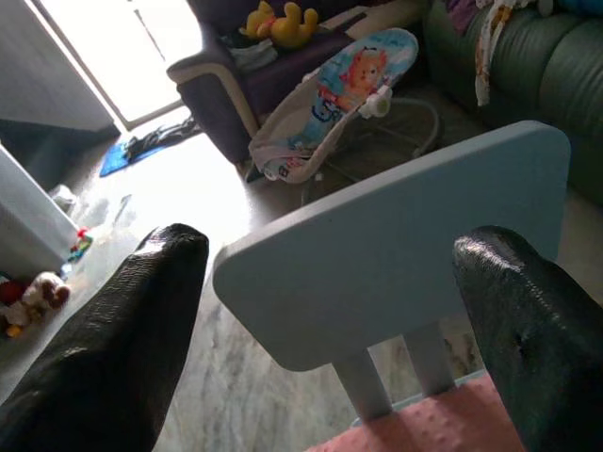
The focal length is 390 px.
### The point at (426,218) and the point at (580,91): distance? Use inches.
27.9 inches

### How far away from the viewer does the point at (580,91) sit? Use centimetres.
81.0 centimetres

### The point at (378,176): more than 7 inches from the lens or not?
yes

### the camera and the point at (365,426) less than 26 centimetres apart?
no

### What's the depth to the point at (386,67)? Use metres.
1.276 metres

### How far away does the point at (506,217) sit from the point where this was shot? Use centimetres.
38.0 centimetres

